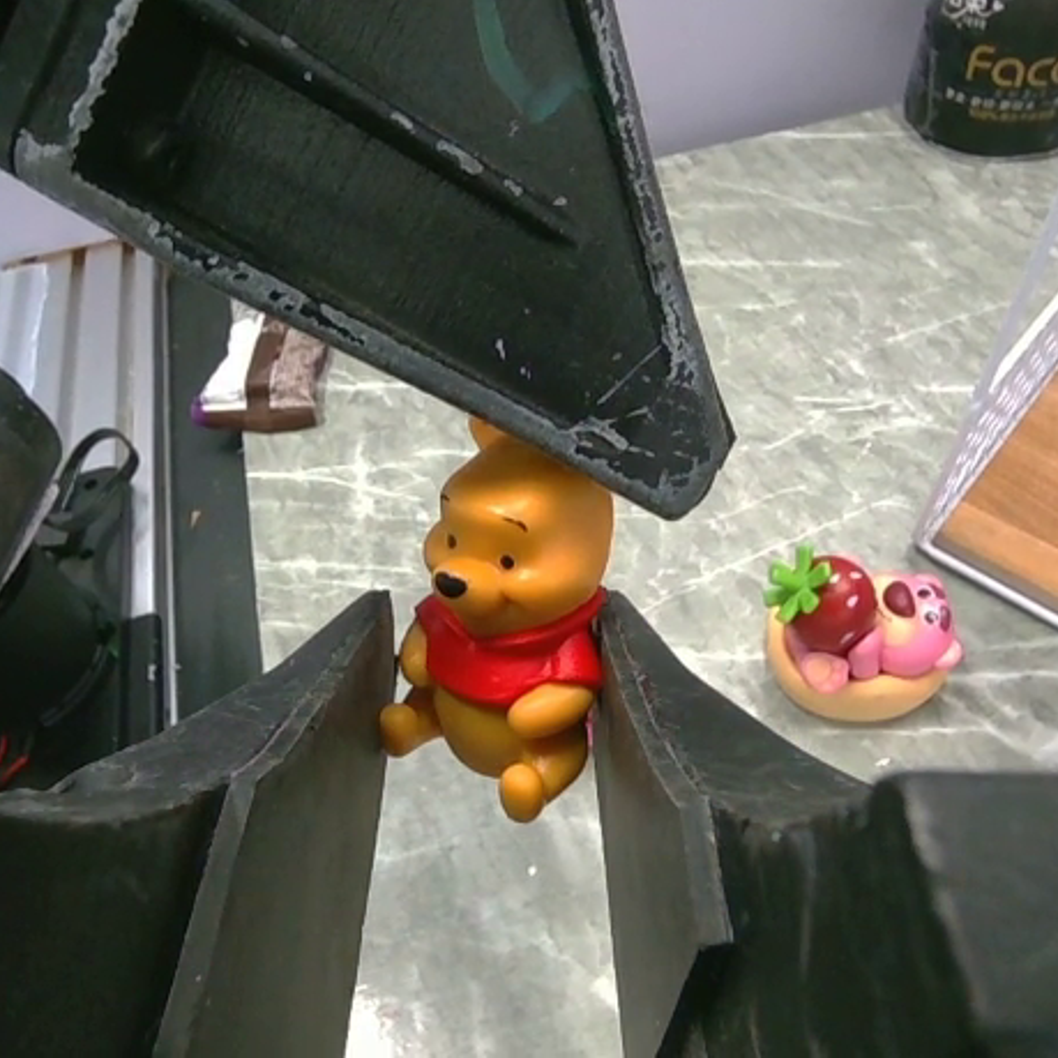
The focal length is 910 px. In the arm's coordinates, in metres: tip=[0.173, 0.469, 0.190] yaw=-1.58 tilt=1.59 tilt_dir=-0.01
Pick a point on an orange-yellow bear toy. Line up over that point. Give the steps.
Orange-yellow bear toy: at (501, 664)
Spot straight below the gripper: (489, 612)
Offset right in the picture ≈ 0.005 m
Offset up in the picture ≈ -0.022 m
Picture right, in the arm's axes = (cos(yaw), sin(yaw)) = (cos(-1.58), sin(-1.58)) = (-0.009, -1.000)
Picture up, in the arm's axes = (-sin(yaw), cos(yaw)) = (1.000, -0.009)
Move = offset right · picture right + offset up · picture up = 0.005 · (-0.009, -1.000) + (-0.022) · (1.000, -0.009) = (-0.022, -0.005) m
New position = tip + move = (0.173, 0.469) + (-0.022, -0.005) = (0.151, 0.464) m
Distance to move = √((-0.022)² + (-0.005)²) = 0.023 m
Already lined up (within 0.02 m)? 0.023 ≥ 0.02, so no
